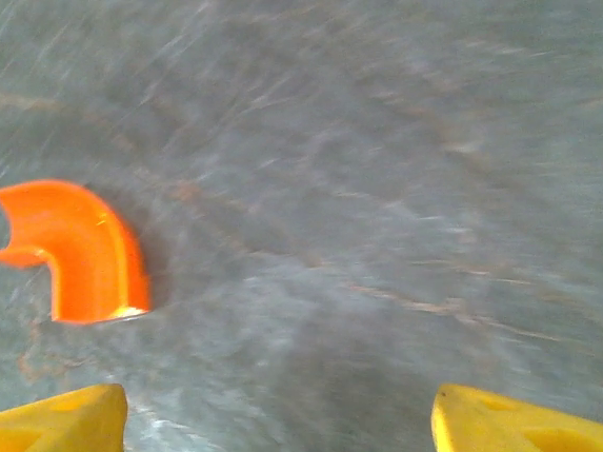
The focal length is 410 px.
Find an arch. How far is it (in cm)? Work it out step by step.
Pixel: (75, 253)
Endpoints: (56, 180), (74, 322)
Size in pixels = sqrt((74 - 56)**2 + (322 - 180)**2) = 143 px
Actual size ~ 6.3 cm
Distance from the camera = focal length * actual size / size in pixels = 410 * 6.3 / 143 = 18.1 cm
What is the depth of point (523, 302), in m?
0.151
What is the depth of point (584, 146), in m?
0.163
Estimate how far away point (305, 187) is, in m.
0.178
